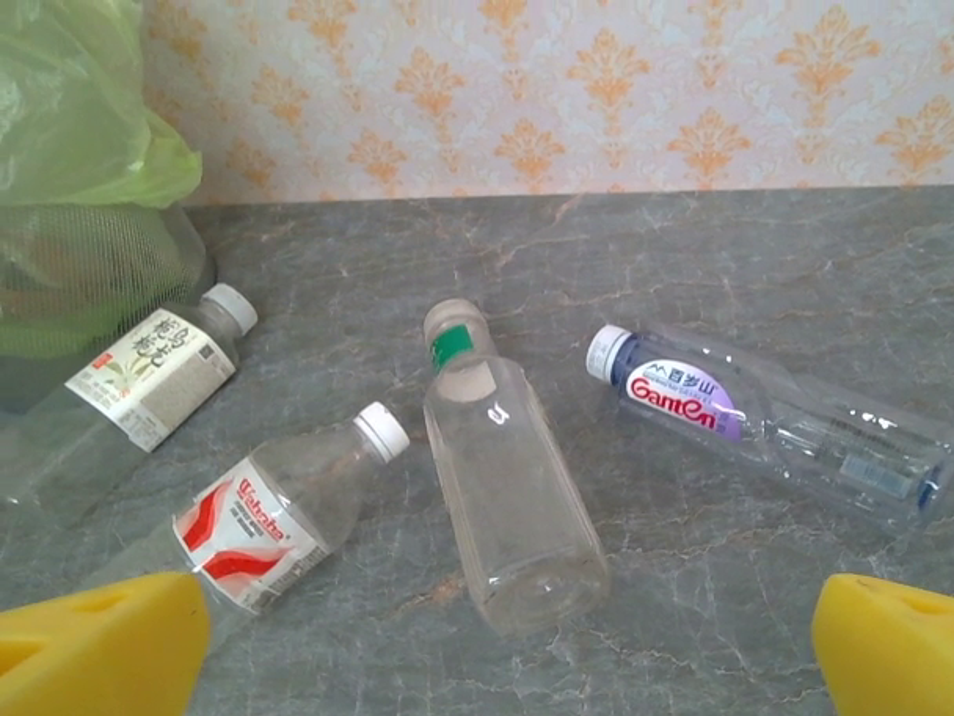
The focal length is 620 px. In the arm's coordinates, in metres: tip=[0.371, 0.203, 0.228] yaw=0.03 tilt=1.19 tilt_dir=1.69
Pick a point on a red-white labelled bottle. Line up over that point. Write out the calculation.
Red-white labelled bottle: pixel (259, 528)
Going straight down, the gripper lands: below the picture
Gap right in the picture ≈ -0.158 m
Gap up in the picture ≈ 0.105 m
Picture right, in the arm's axes = (cos(yaw), sin(yaw)) = (cos(0.03), sin(0.03)) = (1.000, 0.030)
Picture up, in the arm's axes = (-sin(yaw), cos(yaw)) = (-0.030, 1.000)
Move = gap right · picture right + gap up · picture up = -0.158 · (1.000, 0.030) + 0.105 · (-0.030, 1.000) = (-0.161, 0.100) m
Target = tip + move = (0.371, 0.203) + (-0.161, 0.100) = (0.210, 0.303) m
Length of the move = √((-0.161)² + 0.100²) = 0.190 m
Already lined up (within 0.02 m)? 0.190 ≥ 0.02, so no
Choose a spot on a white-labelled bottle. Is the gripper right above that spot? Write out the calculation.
White-labelled bottle: pixel (151, 368)
Going straight down, the gripper lands: below the picture
Gap right in the picture ≈ -0.278 m
Gap up in the picture ≈ 0.235 m
Picture right, in the arm's axes = (cos(yaw), sin(yaw)) = (cos(0.03), sin(0.03)) = (1.000, 0.030)
Picture up, in the arm's axes = (-sin(yaw), cos(yaw)) = (-0.030, 1.000)
Move = gap right · picture right + gap up · picture up = -0.278 · (1.000, 0.030) + 0.235 · (-0.030, 1.000) = (-0.285, 0.227) m
Target = tip + move = (0.371, 0.203) + (-0.285, 0.227) = (0.086, 0.430) m
Length of the move = √((-0.285)² + 0.227²) = 0.364 m
Lined up (within 0.02 m)? 0.364 ≥ 0.02, so no
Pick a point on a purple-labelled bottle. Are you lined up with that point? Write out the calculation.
Purple-labelled bottle: pixel (769, 416)
Going straight down, the gripper lands: below the picture
Gap right in the picture ≈ 0.089 m
Gap up in the picture ≈ 0.141 m
Picture right, in the arm's axes = (cos(yaw), sin(yaw)) = (cos(0.03), sin(0.03)) = (1.000, 0.030)
Picture up, in the arm's axes = (-sin(yaw), cos(yaw)) = (-0.030, 1.000)
Move = gap right · picture right + gap up · picture up = 0.089 · (1.000, 0.030) + 0.141 · (-0.030, 1.000) = (0.085, 0.144) m
Target = tip + move = (0.371, 0.203) + (0.085, 0.144) = (0.456, 0.347) m
Length of the move = √(0.085² + 0.144²) = 0.167 m
Lined up (within 0.02 m)? 0.167 ≥ 0.02, so no
